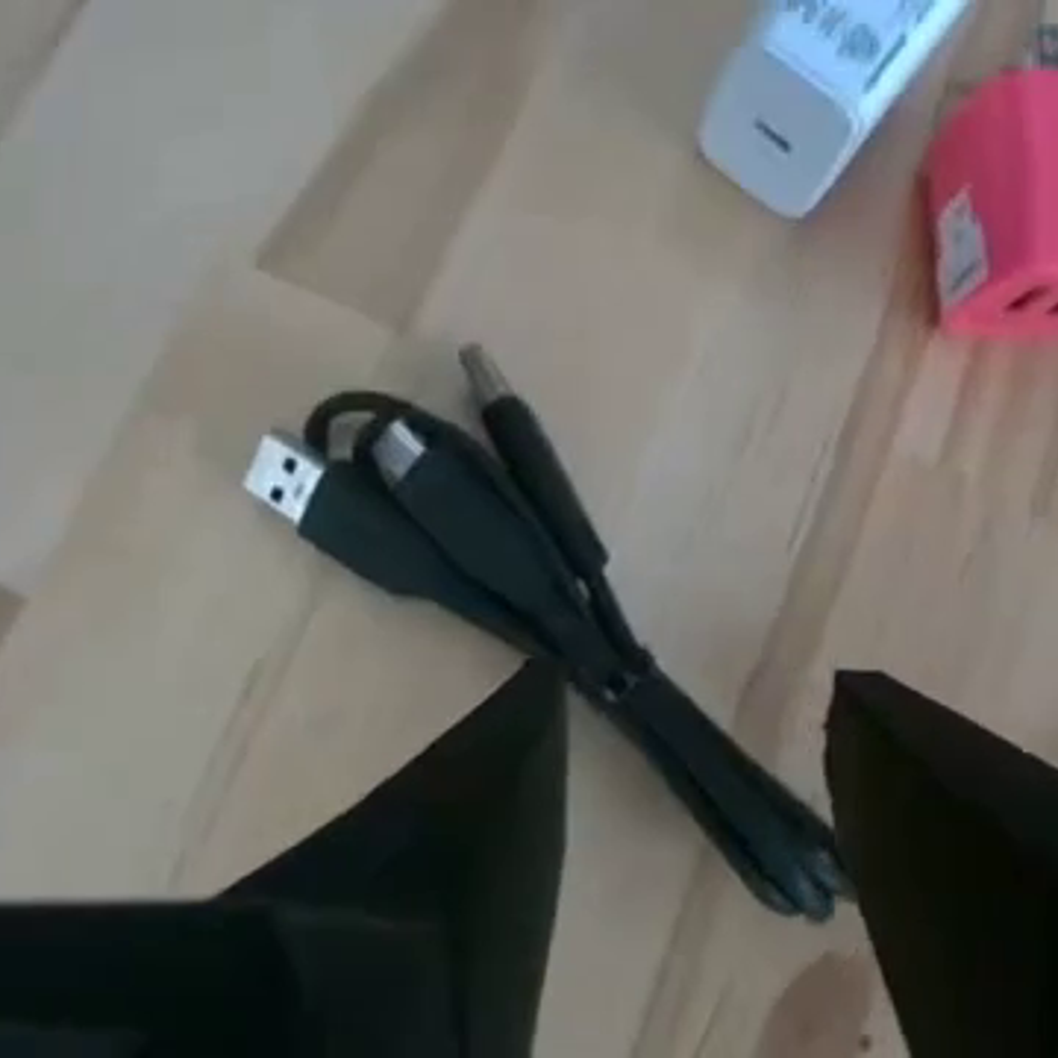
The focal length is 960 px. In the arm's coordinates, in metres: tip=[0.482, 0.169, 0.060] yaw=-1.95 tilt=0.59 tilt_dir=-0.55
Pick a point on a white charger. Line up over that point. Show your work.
White charger: at (824, 63)
Where the gripper would land: (647, 711)
Error right in the picture ≈ 0.025 m
Error up in the picture ≈ 0.102 m
Picture right, in the arm's axes = (cos(yaw), sin(yaw)) = (cos(-1.95), sin(-1.95)) = (-0.370, -0.929)
Picture up, in the arm's axes = (-sin(yaw), cos(yaw)) = (0.929, -0.370)
Move = error right · picture right + error up · picture up = 0.025 · (-0.370, -0.929) + 0.102 · (0.929, -0.370) = (0.086, -0.061) m
Goal = tip + move = (0.482, 0.169) + (0.086, -0.061) = (0.568, 0.108) m
Length of the move = √(0.086² + (-0.061)²) = 0.105 m
Lined up already (within 0.02 m)? 0.105 ≥ 0.02, so no
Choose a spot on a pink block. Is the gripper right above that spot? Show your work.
Pink block: at (1041, 163)
Where the gripper would land: (647, 711)
Error right in the picture ≈ 0.065 m
Error up in the picture ≈ 0.093 m
Picture right, in the arm's axes = (cos(yaw), sin(yaw)) = (cos(-1.95), sin(-1.95)) = (-0.370, -0.929)
Picture up, in the arm's axes = (-sin(yaw), cos(yaw)) = (0.929, -0.370)
Move = error right · picture right + error up · picture up = 0.065 · (-0.370, -0.929) + 0.093 · (0.929, -0.370) = (0.062, -0.095) m
Goal = tip + move = (0.482, 0.169) + (0.062, -0.095) = (0.544, 0.074) m
Length of the move = √(0.062² + (-0.095)²) = 0.113 m
Lined up (within 0.02 m)? 0.113 ≥ 0.02, so no
